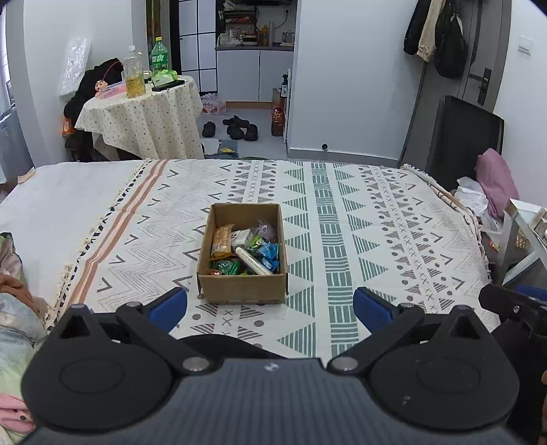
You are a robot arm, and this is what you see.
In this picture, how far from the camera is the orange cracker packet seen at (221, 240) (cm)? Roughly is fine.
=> About 52 centimetres from the camera.
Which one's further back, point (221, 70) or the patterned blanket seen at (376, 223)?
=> Point (221, 70) is more distant.
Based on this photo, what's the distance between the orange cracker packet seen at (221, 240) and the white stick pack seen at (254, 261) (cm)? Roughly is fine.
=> Estimated: 9 centimetres.
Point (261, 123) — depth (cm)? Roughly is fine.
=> Close to 239 centimetres.
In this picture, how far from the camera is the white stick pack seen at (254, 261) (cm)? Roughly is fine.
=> 49 centimetres from the camera.
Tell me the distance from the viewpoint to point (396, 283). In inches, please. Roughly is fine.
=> Close to 20 inches.
